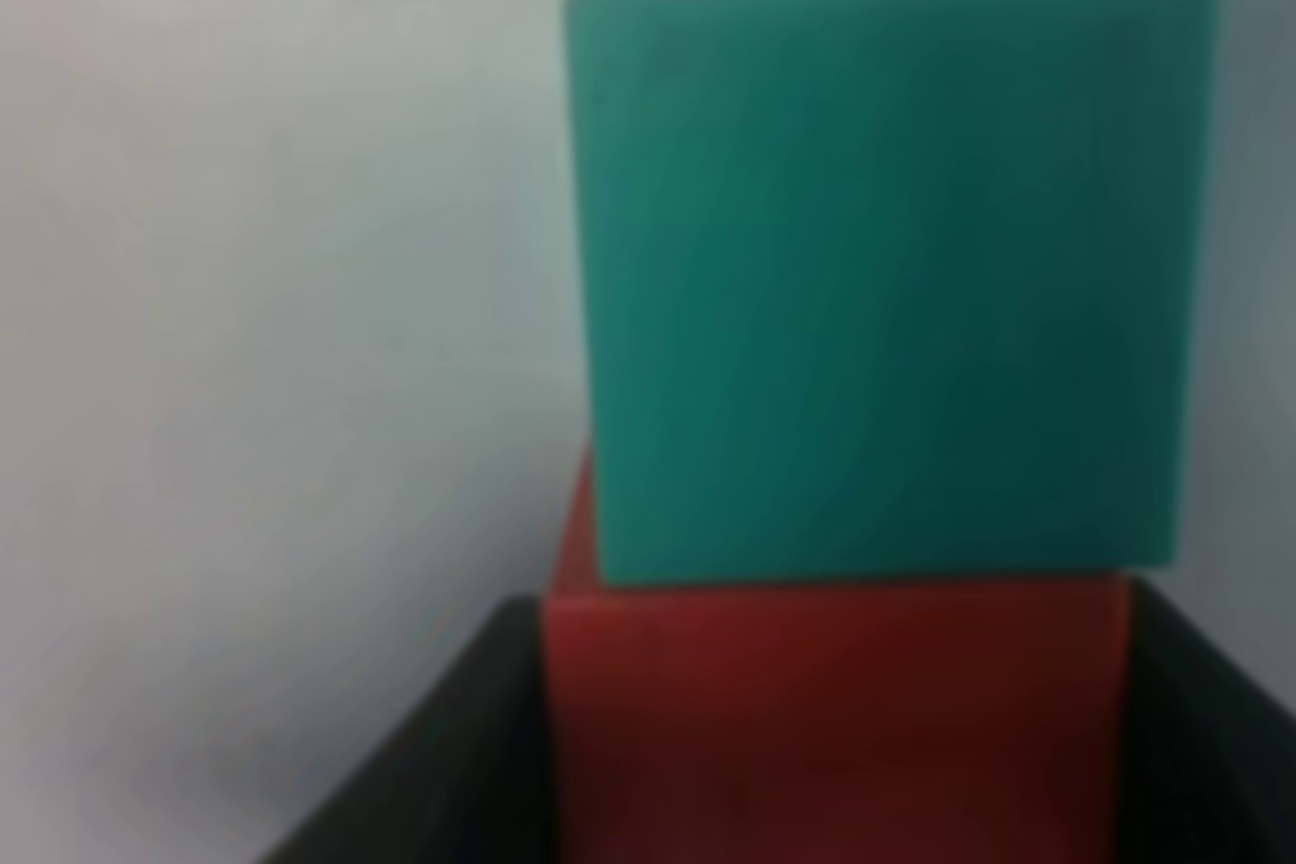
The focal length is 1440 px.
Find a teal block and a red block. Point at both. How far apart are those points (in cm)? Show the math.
Teal block: at (884, 259), depth ≈ 9.4 cm
Red block: at (831, 710), depth ≈ 10.4 cm
Difference across the image ≈ 3.2 cm
Depth difference = 10.4 - 9.4 = 1.0 cm
Total distance = √(difference across the image² + depth difference²) = √(3.2² + 1.0²) = 3.4 cm
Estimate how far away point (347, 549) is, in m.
0.132
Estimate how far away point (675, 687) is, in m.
0.104
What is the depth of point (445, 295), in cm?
12.7
